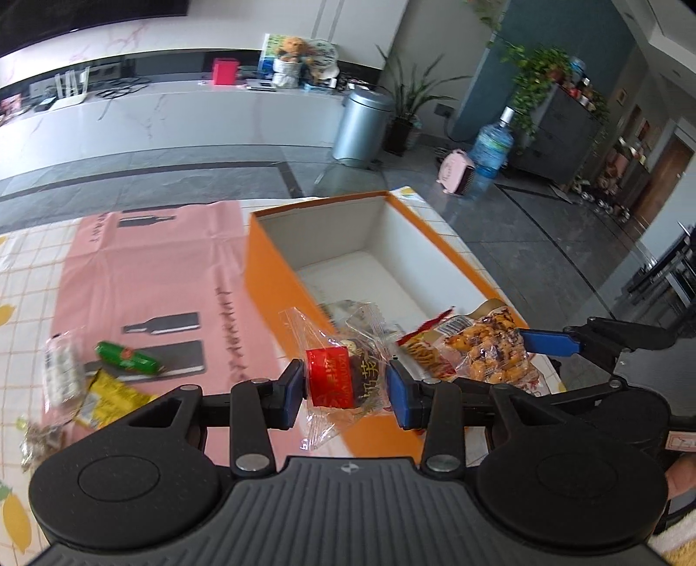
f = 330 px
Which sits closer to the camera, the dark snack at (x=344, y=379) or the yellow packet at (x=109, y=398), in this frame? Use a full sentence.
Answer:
Of the dark snack at (x=344, y=379) and the yellow packet at (x=109, y=398), the shallower in depth is the dark snack.
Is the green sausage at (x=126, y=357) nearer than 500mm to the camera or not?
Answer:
yes
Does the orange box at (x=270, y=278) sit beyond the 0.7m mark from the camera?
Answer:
no
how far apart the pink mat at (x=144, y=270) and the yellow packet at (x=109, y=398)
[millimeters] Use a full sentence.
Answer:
From the pink mat at (x=144, y=270) to the yellow packet at (x=109, y=398) it is 189mm.
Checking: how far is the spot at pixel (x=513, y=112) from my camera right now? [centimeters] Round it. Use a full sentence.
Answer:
Relative to the camera, the spot at pixel (x=513, y=112) sits at a depth of 188cm.
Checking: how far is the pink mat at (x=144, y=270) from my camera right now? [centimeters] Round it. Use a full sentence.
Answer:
The camera sees the pink mat at (x=144, y=270) at a depth of 37cm.
